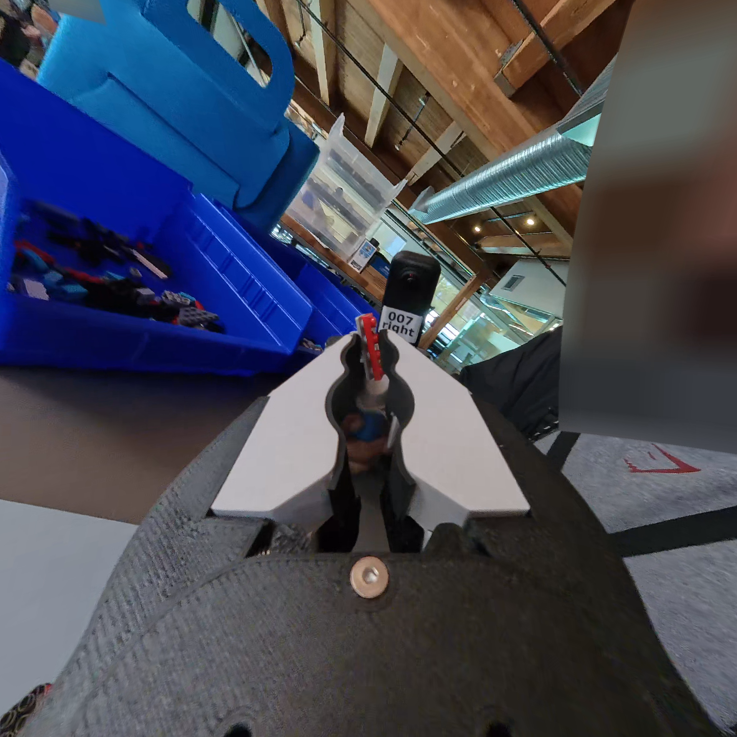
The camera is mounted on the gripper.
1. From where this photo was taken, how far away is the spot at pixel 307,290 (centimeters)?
60.6 cm
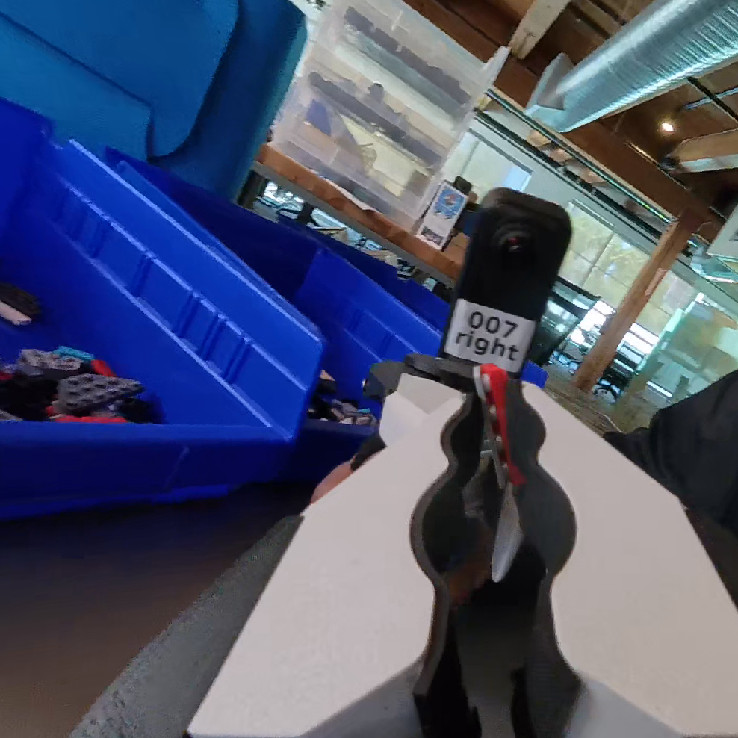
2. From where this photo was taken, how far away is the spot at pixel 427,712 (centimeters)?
6.7 cm
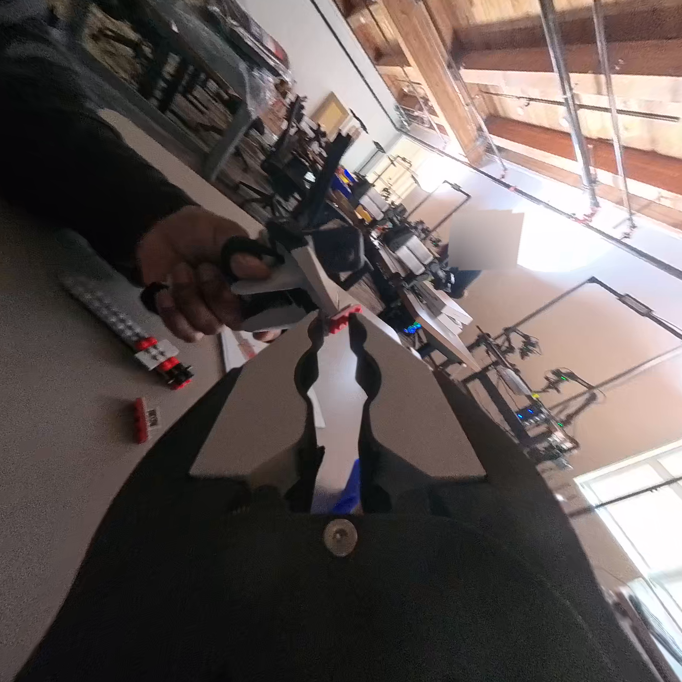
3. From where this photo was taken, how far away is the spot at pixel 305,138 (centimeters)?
357.7 cm
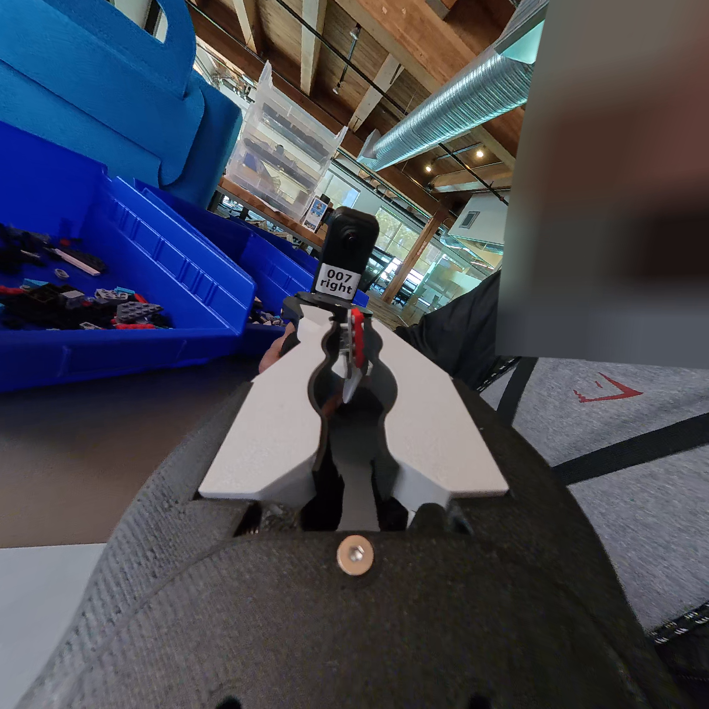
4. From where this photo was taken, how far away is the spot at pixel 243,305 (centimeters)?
29.8 cm
